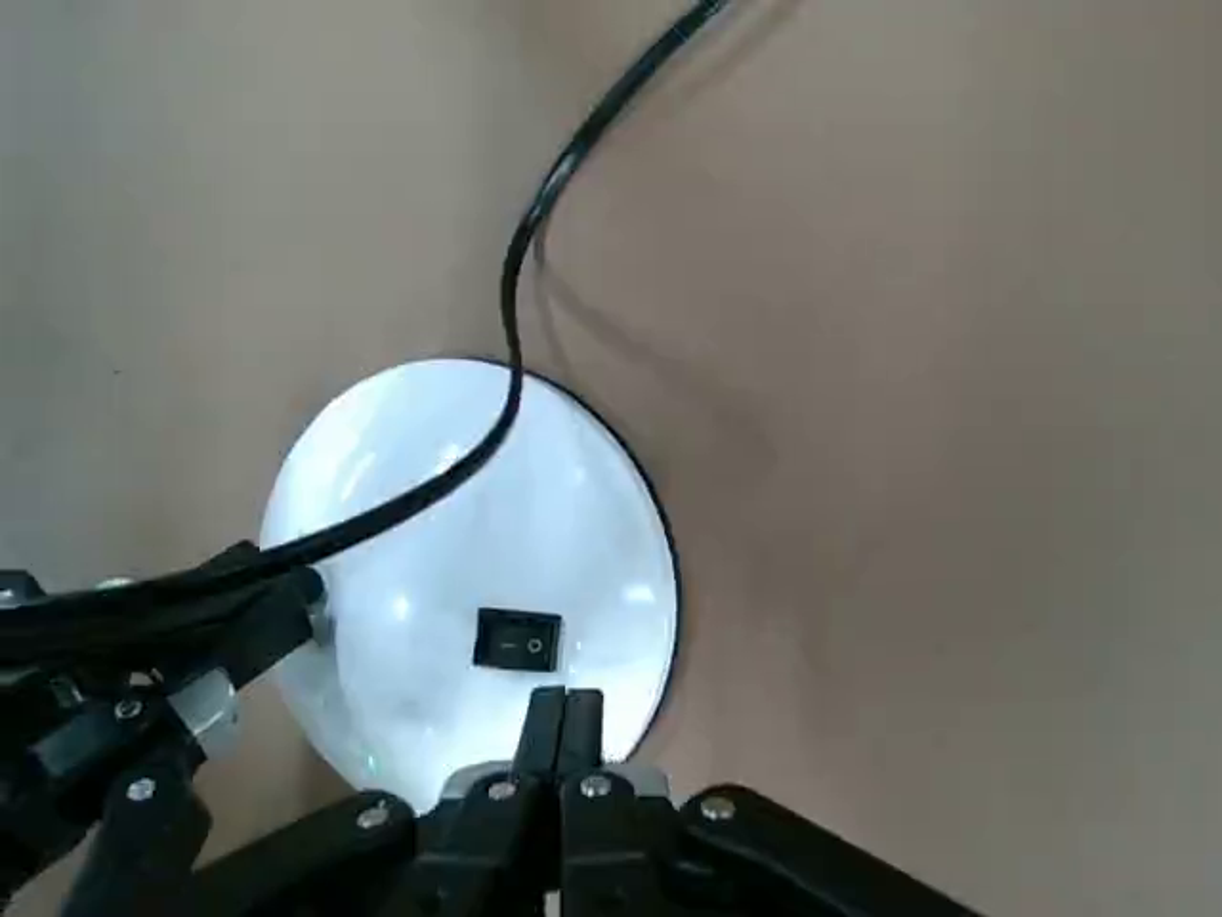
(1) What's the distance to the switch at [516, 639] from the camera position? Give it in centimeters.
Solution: It's about 20.3 centimeters away.
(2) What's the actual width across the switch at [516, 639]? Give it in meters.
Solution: My estimate is 0.016 meters.
